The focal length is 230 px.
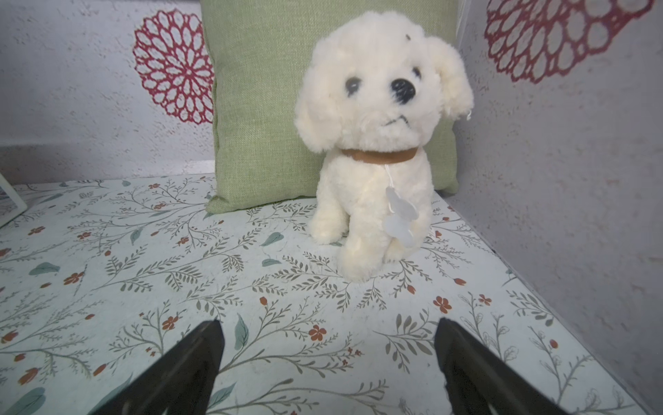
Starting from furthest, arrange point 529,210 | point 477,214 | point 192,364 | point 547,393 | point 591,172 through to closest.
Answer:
point 477,214
point 529,210
point 591,172
point 547,393
point 192,364

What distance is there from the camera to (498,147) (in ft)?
1.080

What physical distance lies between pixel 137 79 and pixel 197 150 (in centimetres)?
14.4

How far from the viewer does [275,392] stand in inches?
7.09

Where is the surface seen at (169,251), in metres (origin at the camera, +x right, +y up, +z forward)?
(-0.202, -0.057, 0.292)

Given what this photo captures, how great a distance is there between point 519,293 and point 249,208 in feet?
1.191

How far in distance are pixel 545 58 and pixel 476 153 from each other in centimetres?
13.0

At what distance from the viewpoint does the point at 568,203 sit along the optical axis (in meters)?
0.248

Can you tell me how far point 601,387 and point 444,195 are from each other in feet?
0.968

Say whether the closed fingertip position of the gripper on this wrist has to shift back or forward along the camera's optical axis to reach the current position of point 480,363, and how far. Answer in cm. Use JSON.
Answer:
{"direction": "back", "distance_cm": 2.2}

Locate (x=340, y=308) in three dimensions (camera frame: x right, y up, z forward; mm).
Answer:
(12, -100, 236)

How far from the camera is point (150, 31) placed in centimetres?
38.9

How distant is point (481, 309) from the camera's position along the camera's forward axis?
0.782 ft

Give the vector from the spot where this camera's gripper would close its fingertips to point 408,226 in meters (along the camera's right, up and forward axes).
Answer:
(0.074, 0.030, 0.123)

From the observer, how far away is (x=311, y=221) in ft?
1.002

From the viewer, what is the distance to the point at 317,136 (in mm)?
213

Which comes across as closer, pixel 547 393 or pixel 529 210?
pixel 547 393

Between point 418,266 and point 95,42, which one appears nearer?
point 418,266

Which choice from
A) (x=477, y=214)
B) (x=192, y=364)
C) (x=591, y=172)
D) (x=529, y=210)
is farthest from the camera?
(x=477, y=214)

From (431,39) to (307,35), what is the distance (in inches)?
6.09

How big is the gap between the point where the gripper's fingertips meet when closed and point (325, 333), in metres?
0.136

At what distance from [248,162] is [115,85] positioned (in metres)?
0.324

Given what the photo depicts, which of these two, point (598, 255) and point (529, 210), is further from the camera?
point (529, 210)

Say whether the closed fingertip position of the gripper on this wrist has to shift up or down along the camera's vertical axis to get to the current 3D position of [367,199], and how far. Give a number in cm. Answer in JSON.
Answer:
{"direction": "up", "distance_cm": 5.4}

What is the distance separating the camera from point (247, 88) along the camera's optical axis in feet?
1.010

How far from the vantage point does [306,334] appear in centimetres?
21.6

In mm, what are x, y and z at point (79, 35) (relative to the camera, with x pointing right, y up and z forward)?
(-407, 255, 377)
